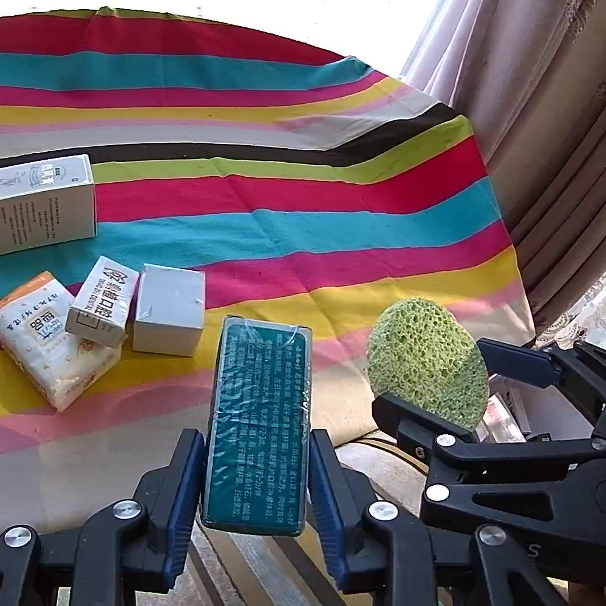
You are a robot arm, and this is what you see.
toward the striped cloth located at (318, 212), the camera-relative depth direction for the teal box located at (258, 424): farther
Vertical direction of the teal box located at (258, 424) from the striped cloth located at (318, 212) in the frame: down
